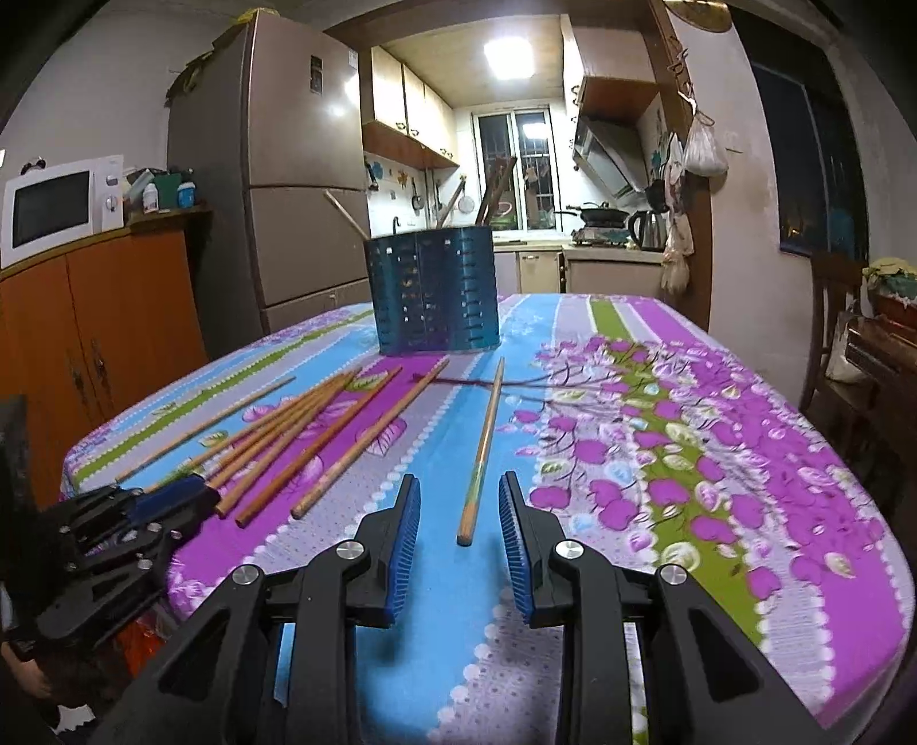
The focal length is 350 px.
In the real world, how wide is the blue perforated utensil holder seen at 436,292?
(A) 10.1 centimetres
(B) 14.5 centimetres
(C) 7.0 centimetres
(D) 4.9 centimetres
B
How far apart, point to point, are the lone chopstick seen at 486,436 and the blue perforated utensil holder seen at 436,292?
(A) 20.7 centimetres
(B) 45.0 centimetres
A
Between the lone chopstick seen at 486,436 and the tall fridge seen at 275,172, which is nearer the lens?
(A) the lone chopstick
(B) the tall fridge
A
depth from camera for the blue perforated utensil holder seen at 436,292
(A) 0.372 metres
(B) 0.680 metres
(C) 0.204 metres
A
